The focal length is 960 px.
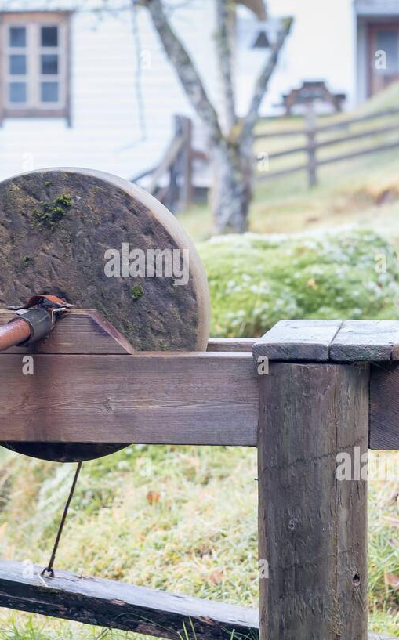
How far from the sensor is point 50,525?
15.8 ft

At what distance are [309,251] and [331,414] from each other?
139 inches

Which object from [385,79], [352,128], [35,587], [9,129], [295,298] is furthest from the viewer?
[385,79]

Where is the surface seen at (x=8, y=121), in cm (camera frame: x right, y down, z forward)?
(-274, -285, 1366)

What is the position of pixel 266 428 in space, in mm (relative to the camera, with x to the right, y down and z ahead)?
(170, 277, 2486)

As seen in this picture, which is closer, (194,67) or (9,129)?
(194,67)

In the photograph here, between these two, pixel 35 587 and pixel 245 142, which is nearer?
pixel 35 587

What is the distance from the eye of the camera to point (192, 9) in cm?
1337

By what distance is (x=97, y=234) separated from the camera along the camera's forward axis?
2.63 m

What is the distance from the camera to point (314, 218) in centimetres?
1171

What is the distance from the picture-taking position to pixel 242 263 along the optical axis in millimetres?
5763

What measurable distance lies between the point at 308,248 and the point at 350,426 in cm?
352

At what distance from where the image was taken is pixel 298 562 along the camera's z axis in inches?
98.3

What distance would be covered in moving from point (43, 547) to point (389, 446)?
2.60 metres

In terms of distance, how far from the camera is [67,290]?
2643mm

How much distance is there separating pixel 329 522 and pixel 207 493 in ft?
7.10

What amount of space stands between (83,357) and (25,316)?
7.7 inches

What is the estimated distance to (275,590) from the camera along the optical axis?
8.30 ft

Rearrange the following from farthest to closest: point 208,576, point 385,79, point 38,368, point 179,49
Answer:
point 385,79 > point 179,49 > point 208,576 > point 38,368

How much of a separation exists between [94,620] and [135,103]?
1104 centimetres

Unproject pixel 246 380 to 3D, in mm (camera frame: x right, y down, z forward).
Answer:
(120, 155, 2496)

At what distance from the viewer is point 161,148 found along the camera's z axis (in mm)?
13445
